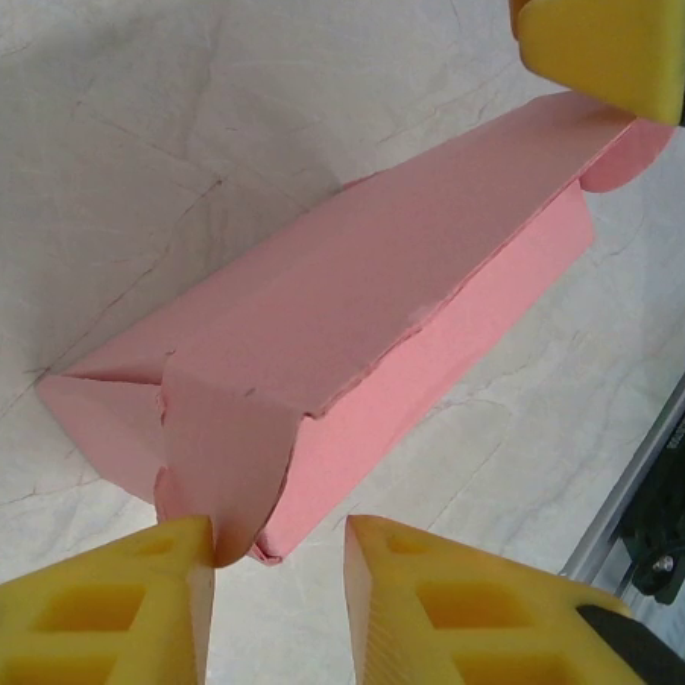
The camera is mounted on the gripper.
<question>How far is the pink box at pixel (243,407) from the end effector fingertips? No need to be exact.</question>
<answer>approximately 0.02 meters</answer>
